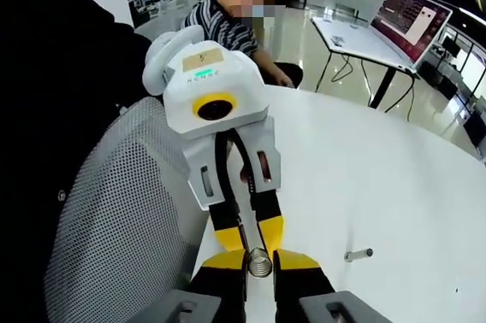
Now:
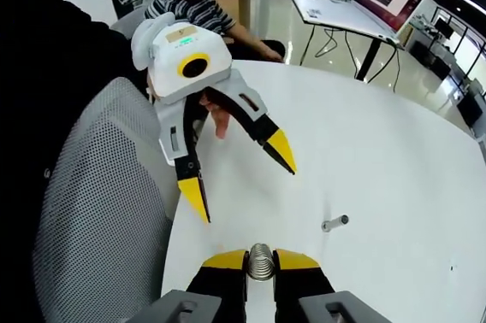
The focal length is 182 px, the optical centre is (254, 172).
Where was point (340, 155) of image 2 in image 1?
[361, 187]
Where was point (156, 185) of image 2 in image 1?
[181, 212]
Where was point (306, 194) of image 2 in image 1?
[330, 225]
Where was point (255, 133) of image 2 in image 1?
moved
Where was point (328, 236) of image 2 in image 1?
[350, 265]
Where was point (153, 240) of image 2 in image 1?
[175, 266]
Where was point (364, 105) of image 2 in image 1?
[381, 136]
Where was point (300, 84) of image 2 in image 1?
[323, 113]
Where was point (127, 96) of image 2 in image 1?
[158, 119]
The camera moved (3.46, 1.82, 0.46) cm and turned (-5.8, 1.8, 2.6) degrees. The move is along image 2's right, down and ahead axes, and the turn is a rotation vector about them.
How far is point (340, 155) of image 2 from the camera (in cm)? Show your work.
Same point in image 1: (361, 187)
Lens distortion: too large to triangulate
Depth by eye ≈ 28.3 cm
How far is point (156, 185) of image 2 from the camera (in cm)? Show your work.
Same point in image 1: (181, 212)
Lens distortion: too large to triangulate
Depth by eye ≈ 23.8 cm
